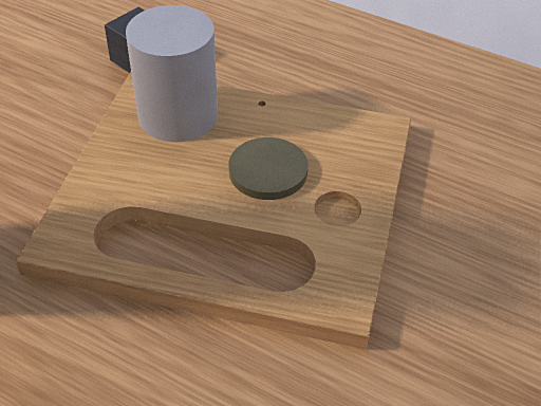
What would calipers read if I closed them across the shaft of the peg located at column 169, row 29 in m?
0.054
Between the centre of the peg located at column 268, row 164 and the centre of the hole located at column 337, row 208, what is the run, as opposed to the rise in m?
0.052
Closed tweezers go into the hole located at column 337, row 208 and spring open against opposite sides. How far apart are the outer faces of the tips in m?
0.029
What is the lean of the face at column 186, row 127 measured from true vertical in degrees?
0
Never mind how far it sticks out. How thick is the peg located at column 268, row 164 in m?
0.050
